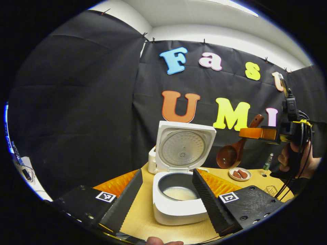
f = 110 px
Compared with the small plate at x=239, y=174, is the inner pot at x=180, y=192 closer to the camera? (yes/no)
Yes.

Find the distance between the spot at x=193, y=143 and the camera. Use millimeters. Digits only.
408

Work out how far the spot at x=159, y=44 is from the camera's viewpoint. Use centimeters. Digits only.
84.4

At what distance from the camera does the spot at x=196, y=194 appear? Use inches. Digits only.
14.7

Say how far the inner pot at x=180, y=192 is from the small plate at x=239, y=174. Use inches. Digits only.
20.0

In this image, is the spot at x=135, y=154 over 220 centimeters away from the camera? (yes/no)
No.

